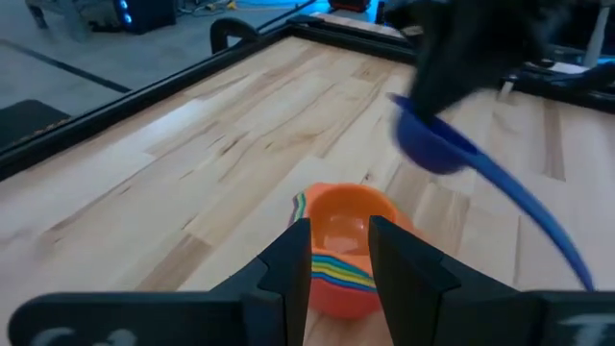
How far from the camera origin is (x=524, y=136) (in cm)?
40.2

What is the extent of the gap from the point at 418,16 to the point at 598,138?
1.229 ft

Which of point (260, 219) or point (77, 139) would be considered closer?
point (260, 219)

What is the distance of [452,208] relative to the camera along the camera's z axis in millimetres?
302

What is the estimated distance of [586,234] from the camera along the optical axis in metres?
0.28

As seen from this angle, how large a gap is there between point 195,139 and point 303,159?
0.13m

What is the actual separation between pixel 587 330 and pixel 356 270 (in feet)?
0.49

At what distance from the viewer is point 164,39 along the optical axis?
121.33 inches

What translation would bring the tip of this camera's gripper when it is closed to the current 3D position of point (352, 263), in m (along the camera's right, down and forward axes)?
(0.014, 0.032, 0.071)

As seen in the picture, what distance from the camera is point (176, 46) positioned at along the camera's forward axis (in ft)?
9.72

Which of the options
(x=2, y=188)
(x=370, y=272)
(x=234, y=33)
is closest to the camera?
(x=370, y=272)

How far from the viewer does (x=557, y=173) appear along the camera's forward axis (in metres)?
0.35

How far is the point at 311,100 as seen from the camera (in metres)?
0.45

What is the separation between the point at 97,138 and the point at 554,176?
52.4 centimetres

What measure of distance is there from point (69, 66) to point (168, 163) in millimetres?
3006

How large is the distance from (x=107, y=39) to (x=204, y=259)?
143.37 inches

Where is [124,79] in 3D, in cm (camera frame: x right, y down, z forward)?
(-145.3, -75.8, 240.8)

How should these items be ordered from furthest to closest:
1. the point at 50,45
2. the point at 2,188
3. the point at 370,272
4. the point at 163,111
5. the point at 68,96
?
the point at 50,45 → the point at 68,96 → the point at 163,111 → the point at 2,188 → the point at 370,272

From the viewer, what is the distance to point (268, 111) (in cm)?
42.2

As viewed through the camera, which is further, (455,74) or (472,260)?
(472,260)

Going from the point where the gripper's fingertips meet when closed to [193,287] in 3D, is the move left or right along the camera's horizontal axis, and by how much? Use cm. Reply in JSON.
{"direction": "left", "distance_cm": 9.7}

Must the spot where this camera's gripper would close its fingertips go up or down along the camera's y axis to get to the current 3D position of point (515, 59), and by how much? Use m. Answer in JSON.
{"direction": "up", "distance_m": 0.087}

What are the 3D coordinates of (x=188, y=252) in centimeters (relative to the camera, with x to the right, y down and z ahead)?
(-9.9, 6.2, 25.3)

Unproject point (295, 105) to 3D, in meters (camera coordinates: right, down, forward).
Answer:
(-0.021, -0.100, 0.436)

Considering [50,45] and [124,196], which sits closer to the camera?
[124,196]

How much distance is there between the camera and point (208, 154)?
0.35m

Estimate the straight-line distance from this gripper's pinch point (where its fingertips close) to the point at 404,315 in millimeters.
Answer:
39
